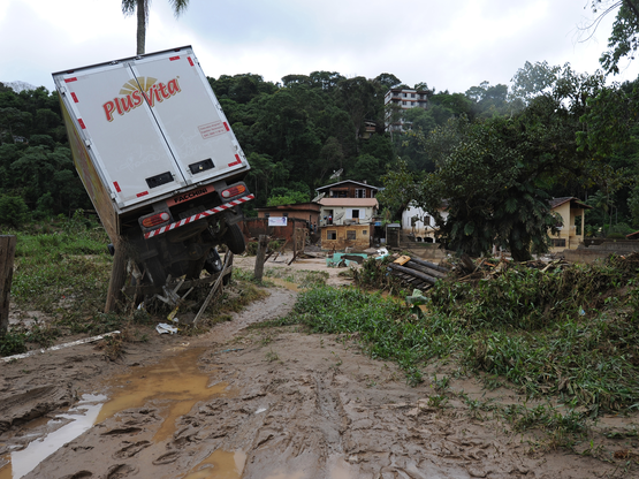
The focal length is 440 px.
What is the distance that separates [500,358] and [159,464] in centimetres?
349

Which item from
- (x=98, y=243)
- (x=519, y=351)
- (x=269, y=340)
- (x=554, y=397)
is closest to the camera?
(x=554, y=397)

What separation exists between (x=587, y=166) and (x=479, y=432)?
42.5ft

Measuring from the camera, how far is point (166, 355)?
259 inches

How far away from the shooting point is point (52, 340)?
653 cm

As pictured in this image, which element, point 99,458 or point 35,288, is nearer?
point 99,458

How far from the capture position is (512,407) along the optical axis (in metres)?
3.70

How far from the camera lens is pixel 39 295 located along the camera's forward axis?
954 centimetres

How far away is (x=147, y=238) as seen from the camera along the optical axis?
7.54 meters

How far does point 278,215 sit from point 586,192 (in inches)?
1220

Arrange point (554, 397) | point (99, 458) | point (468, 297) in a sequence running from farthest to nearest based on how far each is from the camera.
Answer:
point (468, 297) → point (554, 397) → point (99, 458)

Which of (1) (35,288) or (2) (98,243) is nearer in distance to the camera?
(1) (35,288)

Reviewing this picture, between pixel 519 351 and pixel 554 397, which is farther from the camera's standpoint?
pixel 519 351

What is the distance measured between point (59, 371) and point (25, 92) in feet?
166

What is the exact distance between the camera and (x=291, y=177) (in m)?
51.3

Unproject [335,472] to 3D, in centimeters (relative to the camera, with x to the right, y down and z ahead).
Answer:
(11, 157, 299)

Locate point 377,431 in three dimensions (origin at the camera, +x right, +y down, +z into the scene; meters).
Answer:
(0.46, 1.53, 3.52)

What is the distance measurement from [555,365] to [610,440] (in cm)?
140

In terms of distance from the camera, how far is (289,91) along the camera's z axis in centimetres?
5309

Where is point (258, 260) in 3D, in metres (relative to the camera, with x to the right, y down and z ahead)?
(-1.87, 0.65, 13.79)

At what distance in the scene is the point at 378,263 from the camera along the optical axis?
14.1 meters

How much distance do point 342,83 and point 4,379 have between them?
6352 centimetres

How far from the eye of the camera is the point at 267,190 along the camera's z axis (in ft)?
154
